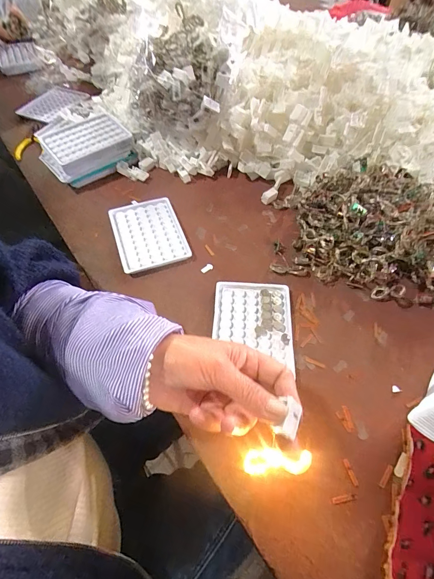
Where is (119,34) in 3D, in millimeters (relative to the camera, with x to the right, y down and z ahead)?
(-263, -684, 844)

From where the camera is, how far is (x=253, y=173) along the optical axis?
54.5 centimetres

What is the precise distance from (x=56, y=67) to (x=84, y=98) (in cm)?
20.2

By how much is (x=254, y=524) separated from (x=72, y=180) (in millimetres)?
536

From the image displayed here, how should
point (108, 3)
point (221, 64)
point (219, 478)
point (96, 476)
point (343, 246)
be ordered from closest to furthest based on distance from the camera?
point (219, 478) < point (96, 476) < point (343, 246) < point (221, 64) < point (108, 3)

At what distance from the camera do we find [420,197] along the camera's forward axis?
0.425m

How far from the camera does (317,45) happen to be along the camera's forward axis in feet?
1.862

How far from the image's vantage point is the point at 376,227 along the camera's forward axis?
1.370 feet

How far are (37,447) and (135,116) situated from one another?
55.2 centimetres

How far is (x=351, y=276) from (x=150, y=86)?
0.426 m

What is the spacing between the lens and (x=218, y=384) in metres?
0.246

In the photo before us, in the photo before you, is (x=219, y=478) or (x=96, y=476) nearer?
(x=219, y=478)

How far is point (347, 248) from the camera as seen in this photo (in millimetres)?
419

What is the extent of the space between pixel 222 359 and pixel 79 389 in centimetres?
12.7

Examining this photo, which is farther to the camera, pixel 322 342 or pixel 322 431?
pixel 322 342

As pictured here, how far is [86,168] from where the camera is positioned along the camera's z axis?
529 millimetres

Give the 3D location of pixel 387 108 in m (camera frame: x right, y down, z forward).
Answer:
(0.289, -0.306, 0.531)

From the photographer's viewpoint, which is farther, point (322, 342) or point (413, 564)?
point (322, 342)

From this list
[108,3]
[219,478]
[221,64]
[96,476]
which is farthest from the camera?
[108,3]

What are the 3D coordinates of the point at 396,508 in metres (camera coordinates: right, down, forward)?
(0.161, 0.196, 0.281)

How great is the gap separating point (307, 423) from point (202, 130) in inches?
18.47

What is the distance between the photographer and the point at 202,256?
0.455 m

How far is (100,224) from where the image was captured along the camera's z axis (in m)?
0.489
